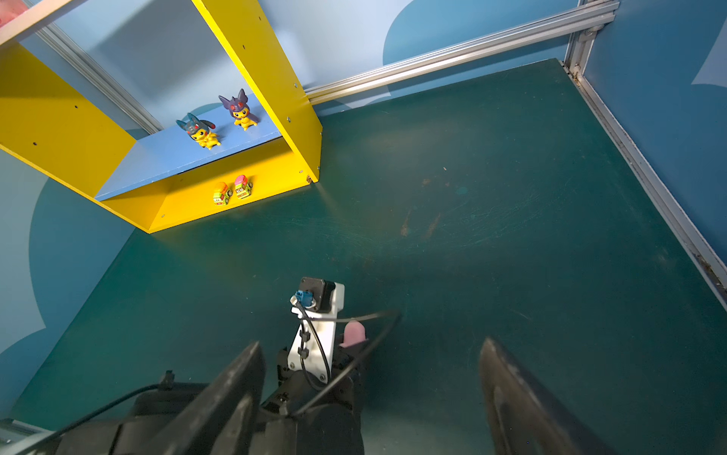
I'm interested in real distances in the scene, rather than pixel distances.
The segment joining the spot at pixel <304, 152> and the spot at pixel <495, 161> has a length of 381 millimetres.
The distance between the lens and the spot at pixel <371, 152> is 587 millimetres.
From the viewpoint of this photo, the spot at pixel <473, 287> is 359 millimetres away.
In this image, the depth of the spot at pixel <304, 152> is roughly 552 millimetres.
